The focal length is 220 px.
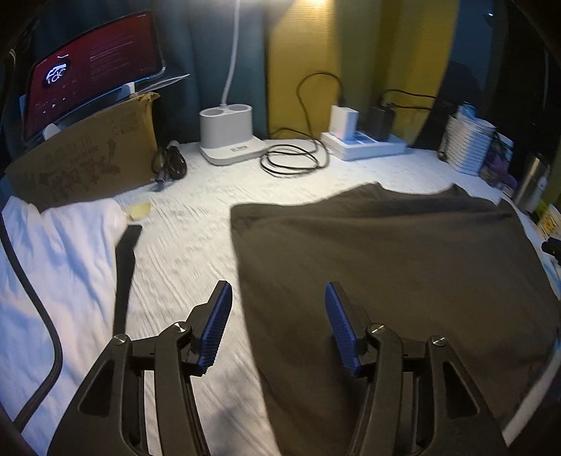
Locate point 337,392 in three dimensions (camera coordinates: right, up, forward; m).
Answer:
(0.037, -0.100, 0.105)

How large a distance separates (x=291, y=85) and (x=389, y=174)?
22.5cm

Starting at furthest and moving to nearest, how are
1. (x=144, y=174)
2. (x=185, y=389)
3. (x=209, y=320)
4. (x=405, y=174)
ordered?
1. (x=405, y=174)
2. (x=144, y=174)
3. (x=209, y=320)
4. (x=185, y=389)

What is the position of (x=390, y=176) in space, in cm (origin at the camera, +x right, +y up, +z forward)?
(18.4, 9.2, 31.7)

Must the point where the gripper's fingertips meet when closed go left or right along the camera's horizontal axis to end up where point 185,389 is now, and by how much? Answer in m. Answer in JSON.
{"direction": "left", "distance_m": 0.028}

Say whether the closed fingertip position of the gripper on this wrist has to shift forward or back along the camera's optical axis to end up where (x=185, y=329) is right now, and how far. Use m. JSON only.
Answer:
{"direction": "back", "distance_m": 0.056}

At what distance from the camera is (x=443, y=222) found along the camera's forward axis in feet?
0.76

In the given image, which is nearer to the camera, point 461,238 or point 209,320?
point 209,320

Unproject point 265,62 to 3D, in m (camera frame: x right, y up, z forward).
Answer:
(-0.023, 0.282, 0.279)

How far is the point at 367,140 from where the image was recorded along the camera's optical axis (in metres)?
0.35

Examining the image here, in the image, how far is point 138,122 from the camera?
205 mm

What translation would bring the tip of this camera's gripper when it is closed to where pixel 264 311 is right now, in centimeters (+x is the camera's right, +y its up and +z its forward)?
(-1.0, -2.2, 1.6)

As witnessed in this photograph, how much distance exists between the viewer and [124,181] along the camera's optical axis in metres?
0.25

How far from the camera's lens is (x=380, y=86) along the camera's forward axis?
32.6cm

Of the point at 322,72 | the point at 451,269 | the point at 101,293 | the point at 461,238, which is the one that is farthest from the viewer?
the point at 322,72

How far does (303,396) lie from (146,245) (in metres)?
0.20

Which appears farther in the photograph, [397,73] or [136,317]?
[397,73]

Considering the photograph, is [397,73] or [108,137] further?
[397,73]

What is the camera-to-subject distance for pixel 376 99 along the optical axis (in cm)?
34.5

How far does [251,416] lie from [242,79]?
0.42m

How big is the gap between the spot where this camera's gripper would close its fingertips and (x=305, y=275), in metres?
0.04

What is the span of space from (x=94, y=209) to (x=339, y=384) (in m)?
0.28

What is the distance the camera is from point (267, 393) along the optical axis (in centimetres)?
11.4

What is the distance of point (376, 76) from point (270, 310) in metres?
0.45

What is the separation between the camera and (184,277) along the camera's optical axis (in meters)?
0.18

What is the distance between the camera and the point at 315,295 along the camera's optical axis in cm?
15.3

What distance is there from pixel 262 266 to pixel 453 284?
19.8 cm
